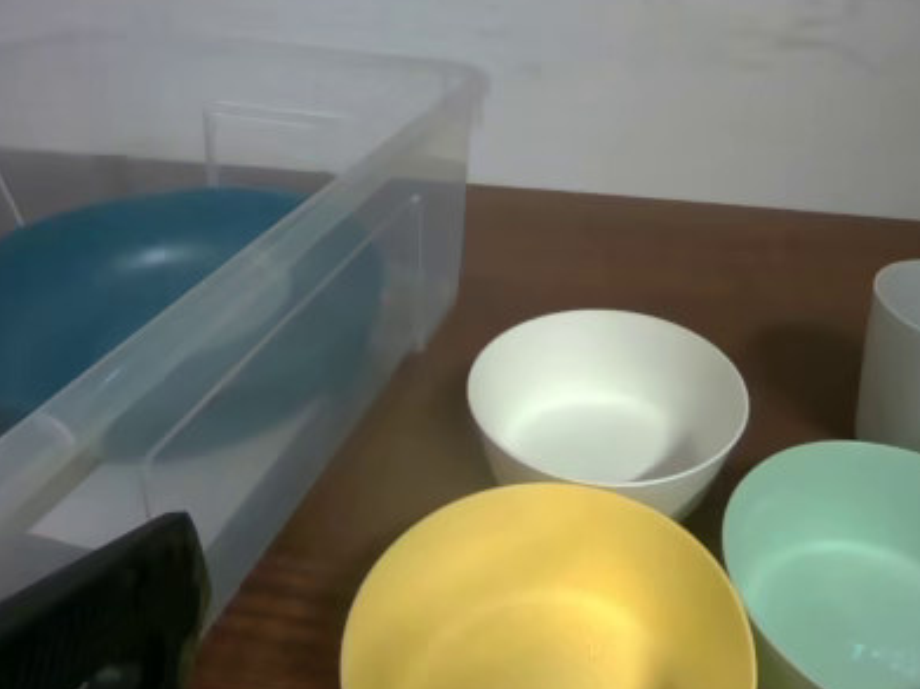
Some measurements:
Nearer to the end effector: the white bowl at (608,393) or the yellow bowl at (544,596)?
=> That's the yellow bowl.
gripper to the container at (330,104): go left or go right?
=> Left!
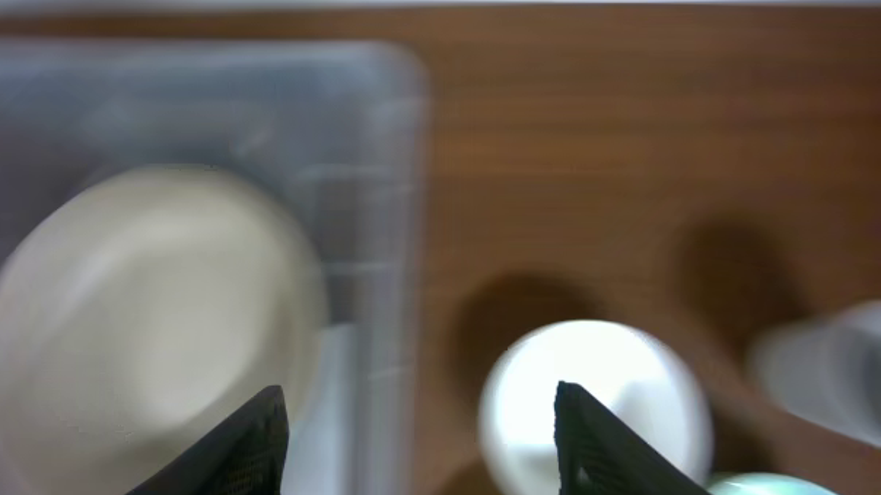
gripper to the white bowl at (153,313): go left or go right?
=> Left!
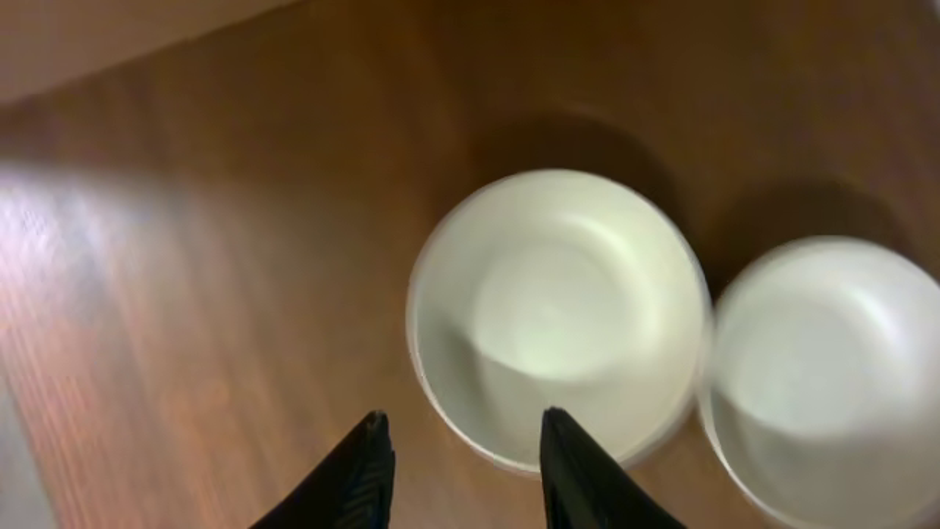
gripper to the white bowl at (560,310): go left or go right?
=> Right!
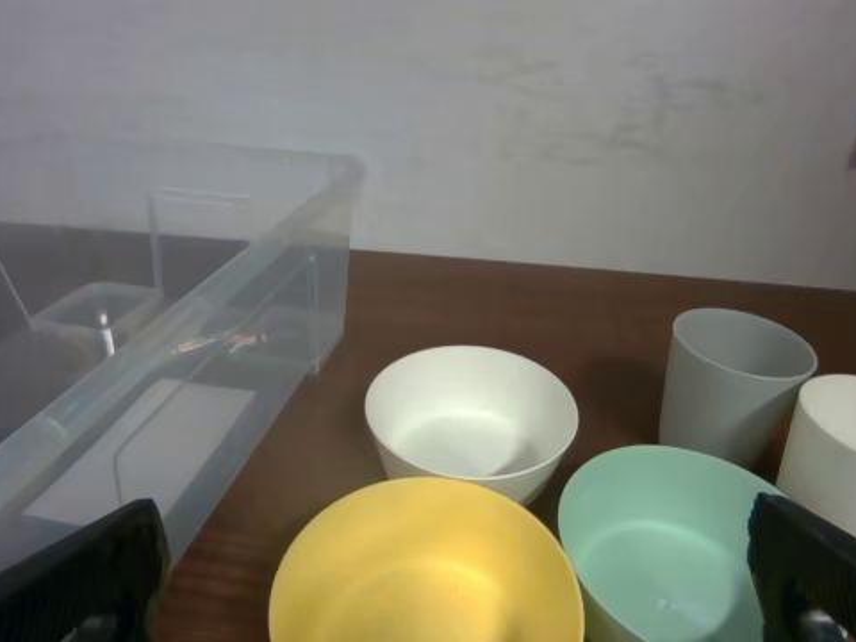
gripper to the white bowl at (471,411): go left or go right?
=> Right!
